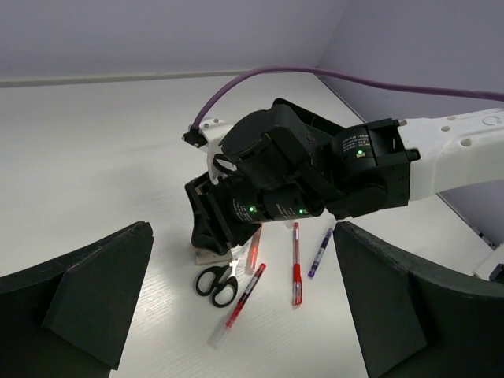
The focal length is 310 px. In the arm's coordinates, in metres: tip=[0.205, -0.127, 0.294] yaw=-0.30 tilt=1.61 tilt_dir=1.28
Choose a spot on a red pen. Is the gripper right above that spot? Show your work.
Red pen: at (296, 271)
Spot straight below the gripper: (174, 364)
Error right in the picture ≈ 0.164 m
Error up in the picture ≈ 0.139 m
Picture right, in the arm's axes = (cos(yaw), sin(yaw)) = (cos(-0.30), sin(-0.30)) = (0.955, -0.296)
Picture up, in the arm's axes = (-sin(yaw), cos(yaw)) = (0.296, 0.955)
Move = error right * picture right + error up * picture up = 0.164 * (0.955, -0.296) + 0.139 * (0.296, 0.955) = (0.198, 0.084) m
Target = tip + move = (0.205, -0.127) + (0.198, 0.084) = (0.403, -0.043) m
Distance to move = sqrt(0.198^2 + 0.084^2) = 0.215 m
Lined up (within 0.02 m)? 0.215 >= 0.02, so no
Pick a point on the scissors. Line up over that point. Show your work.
Scissors: at (216, 287)
Spot straight below the gripper: (174, 364)
Error right in the picture ≈ 0.041 m
Error up in the picture ≈ 0.097 m
Picture right, in the arm's axes = (cos(yaw), sin(yaw)) = (cos(-0.30), sin(-0.30)) = (0.955, -0.296)
Picture up, in the arm's axes = (-sin(yaw), cos(yaw)) = (0.296, 0.955)
Move = error right * picture right + error up * picture up = 0.041 * (0.955, -0.296) + 0.097 * (0.296, 0.955) = (0.068, 0.080) m
Target = tip + move = (0.205, -0.127) + (0.068, 0.080) = (0.273, -0.047) m
Distance to move = sqrt(0.068^2 + 0.080^2) = 0.105 m
Lined up before moving (within 0.02 m)? 0.105 >= 0.02, so no
